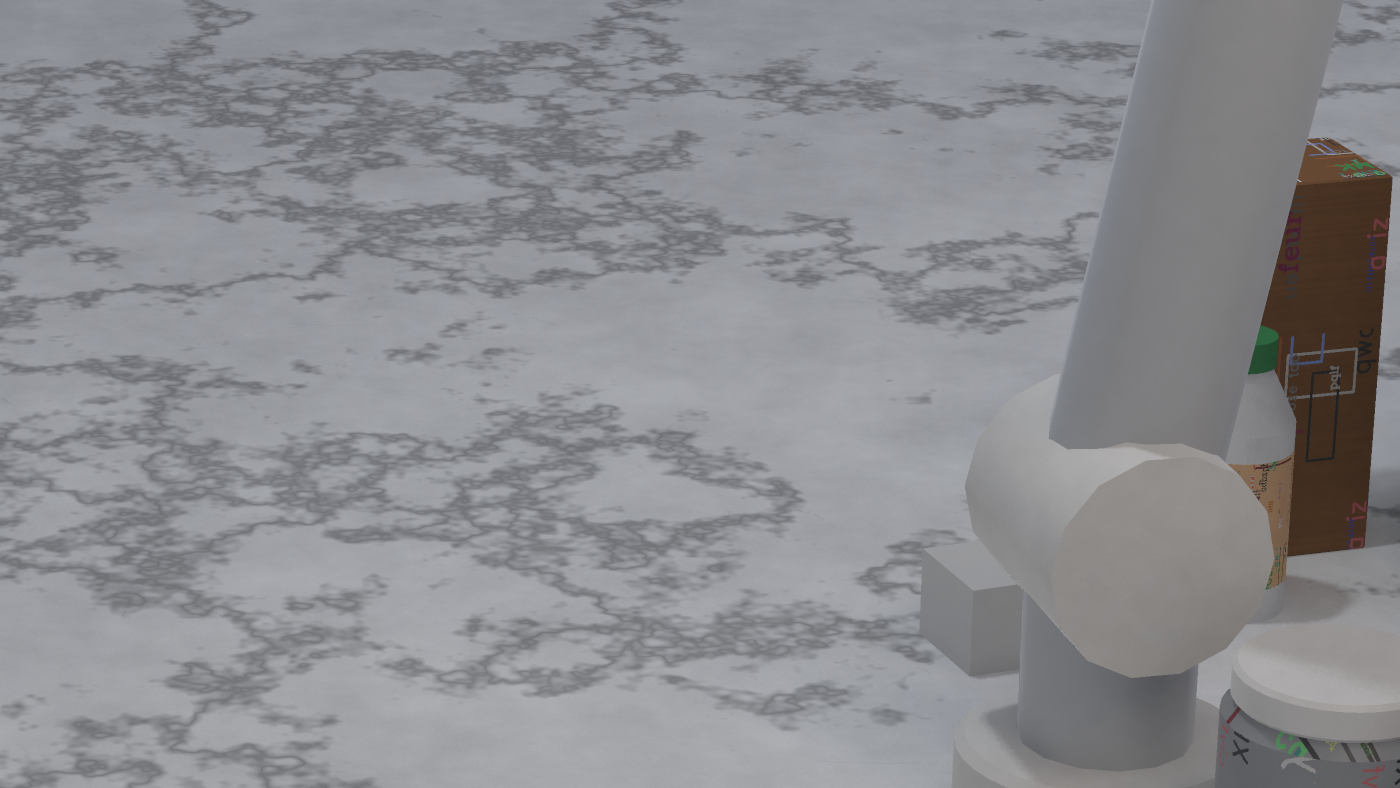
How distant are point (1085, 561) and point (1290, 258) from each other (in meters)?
0.35

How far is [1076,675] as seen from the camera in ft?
5.71

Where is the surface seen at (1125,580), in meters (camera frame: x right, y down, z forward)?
(0.160, 0.070, 1.705)

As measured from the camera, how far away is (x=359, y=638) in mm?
1946

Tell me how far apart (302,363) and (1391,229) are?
0.64m

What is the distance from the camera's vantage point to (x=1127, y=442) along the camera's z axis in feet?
5.60

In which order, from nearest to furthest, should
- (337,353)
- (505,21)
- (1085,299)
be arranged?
1. (1085,299)
2. (337,353)
3. (505,21)

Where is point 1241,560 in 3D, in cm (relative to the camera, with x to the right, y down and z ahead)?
(20.5, 6.3, 171.7)

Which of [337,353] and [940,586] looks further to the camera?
[337,353]

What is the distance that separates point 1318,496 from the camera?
2051 mm

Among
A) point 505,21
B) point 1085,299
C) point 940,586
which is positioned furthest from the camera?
point 505,21

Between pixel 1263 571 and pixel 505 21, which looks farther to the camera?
pixel 505 21

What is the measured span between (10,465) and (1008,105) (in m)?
0.82

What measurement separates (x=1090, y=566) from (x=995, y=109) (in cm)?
105.4

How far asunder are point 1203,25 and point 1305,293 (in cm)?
36.9

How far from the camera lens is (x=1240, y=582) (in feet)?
5.64

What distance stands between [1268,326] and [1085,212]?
0.53 meters

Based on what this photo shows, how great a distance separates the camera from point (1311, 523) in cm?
205.4

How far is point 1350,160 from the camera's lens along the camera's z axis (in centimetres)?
202.8

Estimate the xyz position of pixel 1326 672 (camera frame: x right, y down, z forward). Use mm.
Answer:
(230, 102, 1661)

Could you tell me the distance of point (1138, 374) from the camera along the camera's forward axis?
170.1 centimetres

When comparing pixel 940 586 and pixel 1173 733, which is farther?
pixel 940 586

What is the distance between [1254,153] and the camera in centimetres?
167.6
